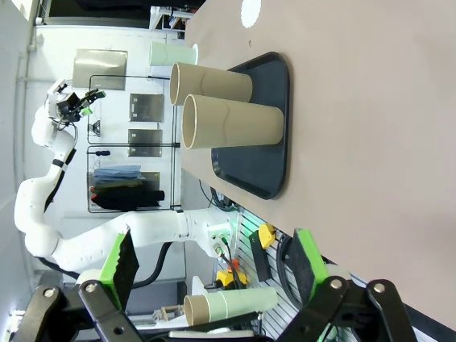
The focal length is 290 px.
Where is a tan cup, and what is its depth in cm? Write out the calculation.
Pixel: (190, 79)
Edges: (170, 84), (251, 84)
Apparent size = 251 - 170 = 81 px
Real size ~ 16.9 cm
Depth = focal length * real size / apparent size = 290 * 16.9 / 81 = 60.5 cm
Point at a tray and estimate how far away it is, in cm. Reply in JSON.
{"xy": [254, 168], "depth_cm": 57.7}
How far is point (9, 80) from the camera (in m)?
3.230
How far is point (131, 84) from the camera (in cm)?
426.6
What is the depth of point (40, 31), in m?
3.813
